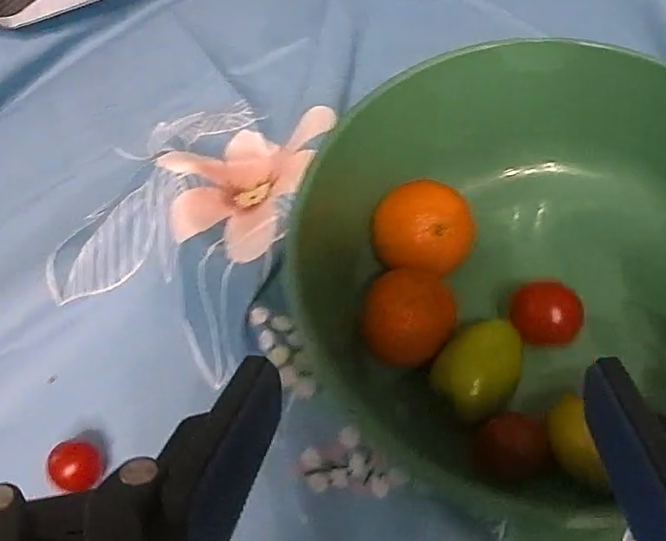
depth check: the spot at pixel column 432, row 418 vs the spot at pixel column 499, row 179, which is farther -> spot at pixel column 499, row 179
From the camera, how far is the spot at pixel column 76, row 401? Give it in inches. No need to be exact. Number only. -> 10
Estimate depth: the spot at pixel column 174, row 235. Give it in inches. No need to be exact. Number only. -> 10
